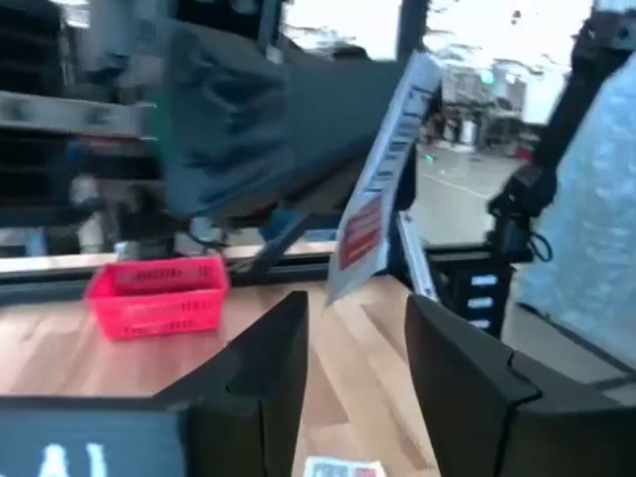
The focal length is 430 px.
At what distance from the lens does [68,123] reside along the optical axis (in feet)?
0.400

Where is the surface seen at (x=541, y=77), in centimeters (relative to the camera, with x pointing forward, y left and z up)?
(314.7, -166.1, 119.8)

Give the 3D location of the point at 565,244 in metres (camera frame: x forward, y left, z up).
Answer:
(2.137, -1.253, -0.030)

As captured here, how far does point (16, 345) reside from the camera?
498 mm

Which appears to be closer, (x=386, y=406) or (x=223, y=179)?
(x=223, y=179)

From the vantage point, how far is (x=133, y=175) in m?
0.137

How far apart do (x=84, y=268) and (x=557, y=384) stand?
747 mm

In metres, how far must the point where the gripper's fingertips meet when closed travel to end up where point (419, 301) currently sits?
0.015

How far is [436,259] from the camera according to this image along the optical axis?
75.1 cm

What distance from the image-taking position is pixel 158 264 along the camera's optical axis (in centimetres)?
60.1

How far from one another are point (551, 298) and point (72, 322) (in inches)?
90.61

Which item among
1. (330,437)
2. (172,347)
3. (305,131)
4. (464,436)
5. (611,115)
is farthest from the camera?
(611,115)

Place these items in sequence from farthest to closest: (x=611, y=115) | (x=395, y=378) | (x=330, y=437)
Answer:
(x=611, y=115) > (x=395, y=378) > (x=330, y=437)

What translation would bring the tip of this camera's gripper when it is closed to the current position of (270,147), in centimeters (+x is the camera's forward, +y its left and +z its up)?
(1.1, 2.5, 4.6)

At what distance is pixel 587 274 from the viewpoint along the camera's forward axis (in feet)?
6.760

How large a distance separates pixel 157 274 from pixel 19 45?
1.697 ft

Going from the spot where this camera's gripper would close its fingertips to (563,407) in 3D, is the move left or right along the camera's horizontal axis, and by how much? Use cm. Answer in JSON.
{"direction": "right", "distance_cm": 2.0}

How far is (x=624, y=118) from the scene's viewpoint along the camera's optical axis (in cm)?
183.1

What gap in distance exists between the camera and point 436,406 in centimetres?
8.6

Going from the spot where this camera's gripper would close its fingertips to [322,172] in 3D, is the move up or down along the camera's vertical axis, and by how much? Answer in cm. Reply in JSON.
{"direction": "up", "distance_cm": 3.8}

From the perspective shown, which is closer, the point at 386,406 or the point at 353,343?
the point at 386,406

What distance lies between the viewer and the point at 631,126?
1817 millimetres

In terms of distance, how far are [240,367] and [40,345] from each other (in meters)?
0.544

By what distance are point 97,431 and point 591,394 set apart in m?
0.064

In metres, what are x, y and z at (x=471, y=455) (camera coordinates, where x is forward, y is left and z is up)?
(0.072, -0.026, -0.037)

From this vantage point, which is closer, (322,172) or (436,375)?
(436,375)

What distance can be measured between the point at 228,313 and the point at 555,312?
7.057ft
